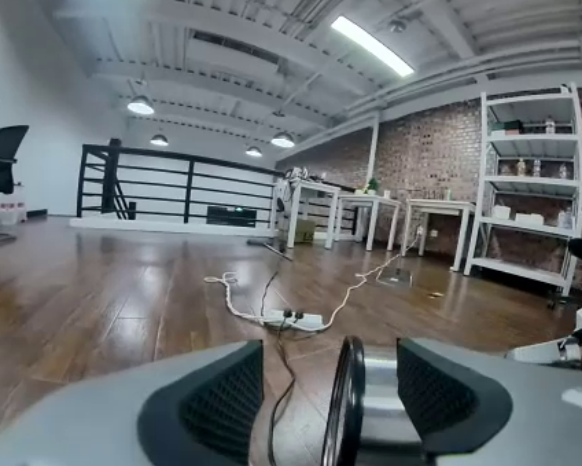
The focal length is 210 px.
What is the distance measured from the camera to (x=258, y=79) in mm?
3661

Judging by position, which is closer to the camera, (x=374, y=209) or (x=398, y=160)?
(x=374, y=209)

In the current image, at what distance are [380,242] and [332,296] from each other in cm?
292.2

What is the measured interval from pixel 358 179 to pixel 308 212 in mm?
1522

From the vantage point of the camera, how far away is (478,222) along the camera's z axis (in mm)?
1523

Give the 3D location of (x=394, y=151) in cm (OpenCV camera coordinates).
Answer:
(181.7, -149.5, 328.7)

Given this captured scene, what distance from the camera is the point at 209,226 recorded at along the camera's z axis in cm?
278.6

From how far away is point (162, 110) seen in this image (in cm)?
495.4

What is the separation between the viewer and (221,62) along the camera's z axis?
2.74 meters

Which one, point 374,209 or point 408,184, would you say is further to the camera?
point 408,184

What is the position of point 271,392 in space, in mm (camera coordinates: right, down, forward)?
(-58, 358, 402)

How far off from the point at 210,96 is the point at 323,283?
18.013ft

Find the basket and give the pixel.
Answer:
[374, 444]

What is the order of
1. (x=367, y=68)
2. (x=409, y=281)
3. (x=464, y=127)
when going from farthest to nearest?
(x=367, y=68)
(x=464, y=127)
(x=409, y=281)

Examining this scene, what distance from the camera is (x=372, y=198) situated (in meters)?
2.63

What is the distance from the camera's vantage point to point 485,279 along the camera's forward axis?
4.682 ft

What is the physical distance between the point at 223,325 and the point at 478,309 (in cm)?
128.2

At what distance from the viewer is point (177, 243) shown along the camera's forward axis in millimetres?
1898
